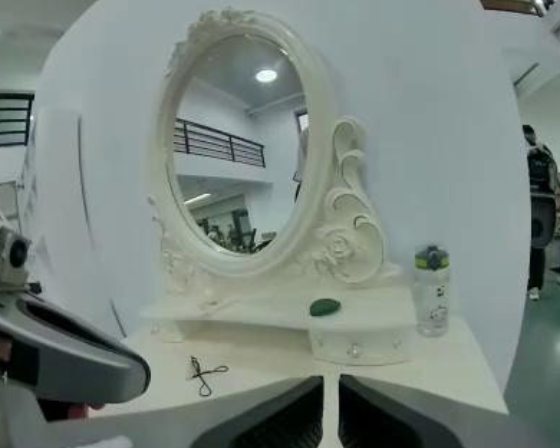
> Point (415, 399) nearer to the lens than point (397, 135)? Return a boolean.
true
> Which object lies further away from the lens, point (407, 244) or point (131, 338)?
point (131, 338)
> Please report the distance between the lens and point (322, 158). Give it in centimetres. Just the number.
40.2
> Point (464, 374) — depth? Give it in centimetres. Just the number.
18.6
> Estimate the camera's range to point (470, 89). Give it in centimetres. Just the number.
29.8
